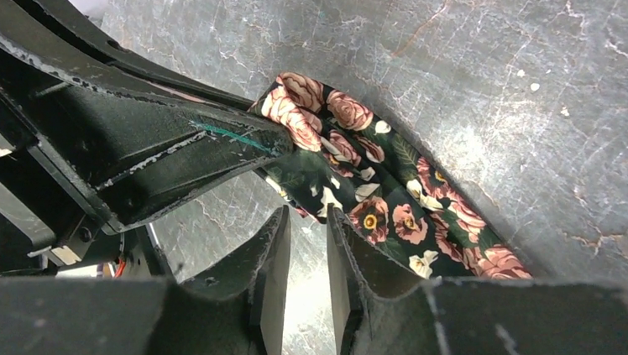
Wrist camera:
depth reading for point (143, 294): 3.3 cm.
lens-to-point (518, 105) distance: 13.6 cm.
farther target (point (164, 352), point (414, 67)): Point (414, 67).
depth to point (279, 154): 15.6 cm.
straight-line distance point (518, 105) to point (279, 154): 9.5 cm.
